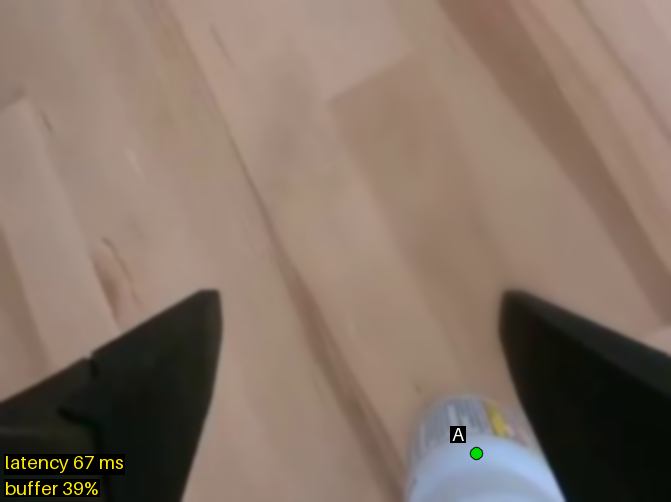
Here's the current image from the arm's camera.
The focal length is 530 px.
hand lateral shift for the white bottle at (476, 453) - 3.8 centimetres to the right
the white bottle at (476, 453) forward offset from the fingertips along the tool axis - 2.9 centimetres
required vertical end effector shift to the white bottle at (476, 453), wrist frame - 6.7 centimetres down
